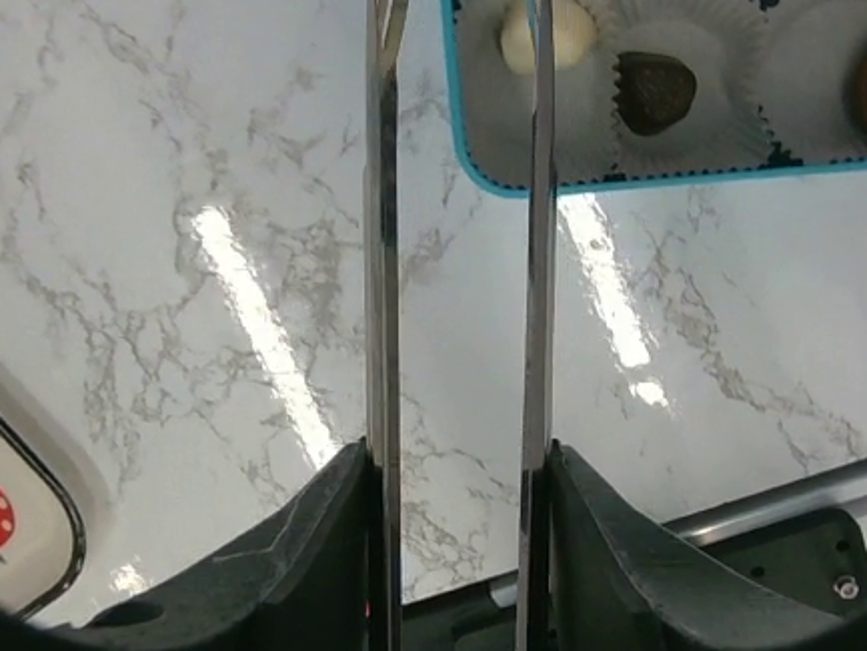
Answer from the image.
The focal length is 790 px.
> Which direction of camera yaw, right or left, would take the cream-white chocolate near (575, 25) farther from the middle of the image?
Left.
> Reading the camera's view from left to right, is the gripper reached after the cream-white chocolate near (575, 25)?
No.
